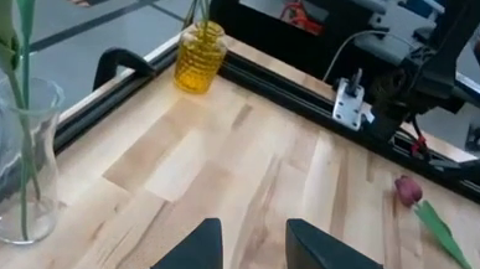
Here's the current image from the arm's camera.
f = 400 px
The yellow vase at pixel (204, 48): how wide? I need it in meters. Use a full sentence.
The width across the yellow vase at pixel (204, 48) works out to 0.069 m.
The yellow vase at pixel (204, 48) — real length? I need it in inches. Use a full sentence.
At its longest, the yellow vase at pixel (204, 48) measures roughly 4.2 in.
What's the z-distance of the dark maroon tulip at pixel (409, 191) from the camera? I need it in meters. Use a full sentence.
The camera is separated from the dark maroon tulip at pixel (409, 191) by 0.588 m.
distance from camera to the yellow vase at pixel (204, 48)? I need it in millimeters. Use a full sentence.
The range from the camera to the yellow vase at pixel (204, 48) is 594 mm.
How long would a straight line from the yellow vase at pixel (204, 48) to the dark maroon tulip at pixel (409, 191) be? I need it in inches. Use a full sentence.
As the crow flies, the yellow vase at pixel (204, 48) to the dark maroon tulip at pixel (409, 191) is 14.5 in.
